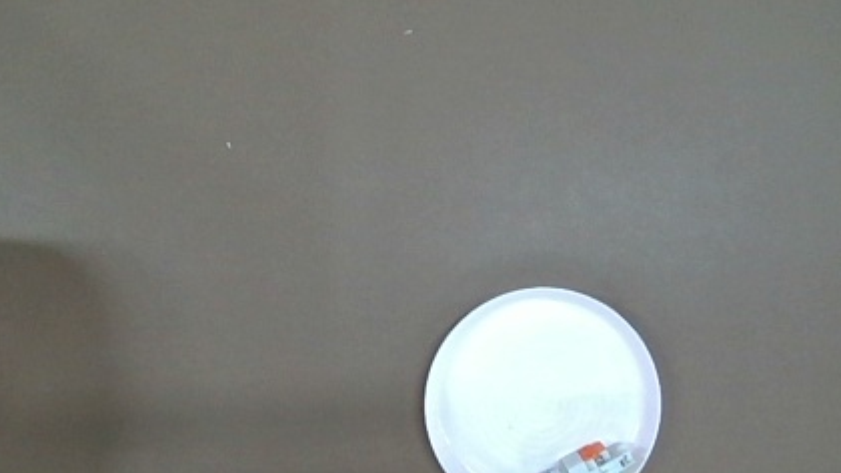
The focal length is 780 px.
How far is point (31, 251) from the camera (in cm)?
62.4
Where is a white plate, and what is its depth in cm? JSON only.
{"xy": [543, 373], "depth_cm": 61.9}
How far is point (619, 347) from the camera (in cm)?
61.6
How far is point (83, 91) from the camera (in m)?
0.615
